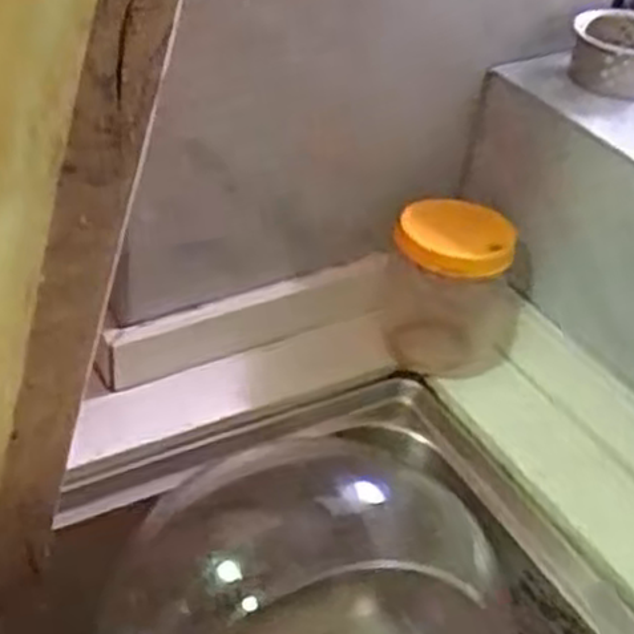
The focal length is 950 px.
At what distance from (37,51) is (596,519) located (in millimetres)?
477

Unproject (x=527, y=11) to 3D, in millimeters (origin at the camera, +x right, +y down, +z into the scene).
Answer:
(153, -227, 717)

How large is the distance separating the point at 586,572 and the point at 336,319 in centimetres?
25.2

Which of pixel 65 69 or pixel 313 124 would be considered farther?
pixel 313 124

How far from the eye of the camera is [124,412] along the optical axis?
2.198ft

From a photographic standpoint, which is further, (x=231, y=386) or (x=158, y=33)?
(x=231, y=386)

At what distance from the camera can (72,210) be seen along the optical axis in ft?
1.274

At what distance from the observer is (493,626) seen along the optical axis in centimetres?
71.5

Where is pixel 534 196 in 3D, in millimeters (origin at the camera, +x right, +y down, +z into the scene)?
(153, -87, 702)

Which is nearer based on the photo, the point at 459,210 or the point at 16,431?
the point at 16,431

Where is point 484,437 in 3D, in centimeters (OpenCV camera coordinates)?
(11.8, 8.6, 71.6)

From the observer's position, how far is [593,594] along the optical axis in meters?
0.648

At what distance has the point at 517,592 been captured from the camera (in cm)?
68.4

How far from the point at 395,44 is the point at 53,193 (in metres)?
0.417

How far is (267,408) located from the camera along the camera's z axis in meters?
0.697

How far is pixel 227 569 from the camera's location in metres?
0.601

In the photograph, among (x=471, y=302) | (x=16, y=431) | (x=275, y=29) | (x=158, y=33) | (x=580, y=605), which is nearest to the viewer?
(x=158, y=33)

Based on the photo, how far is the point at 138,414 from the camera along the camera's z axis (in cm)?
67.1

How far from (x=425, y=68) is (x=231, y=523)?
1.244 feet

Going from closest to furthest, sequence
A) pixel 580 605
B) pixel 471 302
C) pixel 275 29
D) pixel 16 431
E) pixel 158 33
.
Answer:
pixel 158 33
pixel 16 431
pixel 275 29
pixel 580 605
pixel 471 302

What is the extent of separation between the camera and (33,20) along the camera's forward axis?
1.257ft

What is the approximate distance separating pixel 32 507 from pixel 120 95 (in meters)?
0.235

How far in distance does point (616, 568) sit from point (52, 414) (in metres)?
0.381
